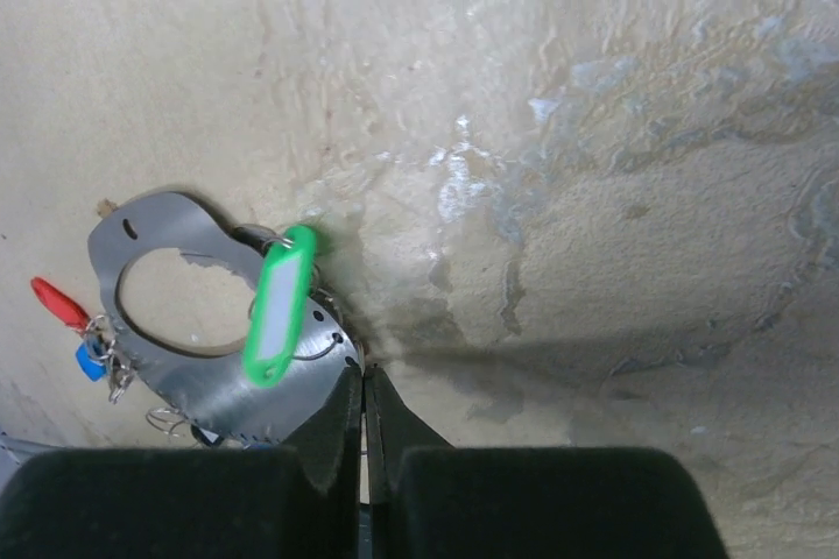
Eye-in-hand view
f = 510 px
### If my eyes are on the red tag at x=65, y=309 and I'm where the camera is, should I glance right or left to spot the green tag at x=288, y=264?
right

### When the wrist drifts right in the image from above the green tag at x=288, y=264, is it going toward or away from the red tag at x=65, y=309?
away from

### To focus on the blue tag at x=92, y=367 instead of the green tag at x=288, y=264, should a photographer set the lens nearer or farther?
farther

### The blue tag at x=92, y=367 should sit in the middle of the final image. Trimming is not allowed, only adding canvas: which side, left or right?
left

